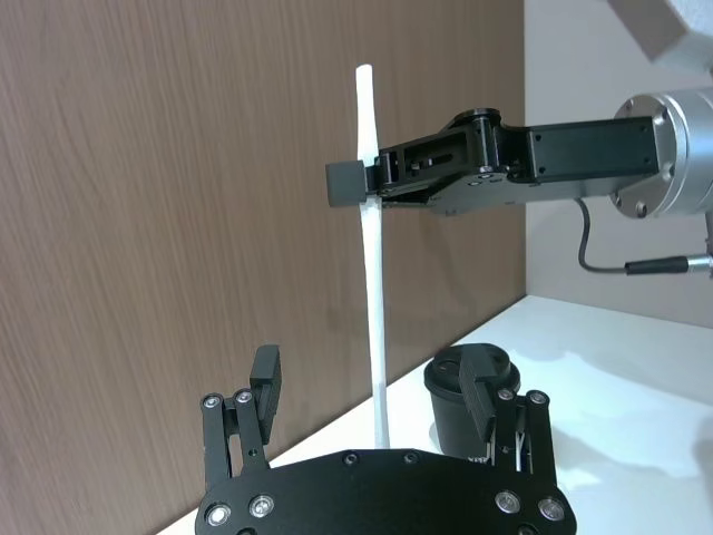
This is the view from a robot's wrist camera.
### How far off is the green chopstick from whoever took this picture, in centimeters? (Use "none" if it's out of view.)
none

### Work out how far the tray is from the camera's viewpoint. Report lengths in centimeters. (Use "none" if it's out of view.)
none

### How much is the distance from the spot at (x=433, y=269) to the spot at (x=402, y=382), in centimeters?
16.6 centimetres

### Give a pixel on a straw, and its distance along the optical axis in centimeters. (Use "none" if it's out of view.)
(x=374, y=279), 21.3 centimetres

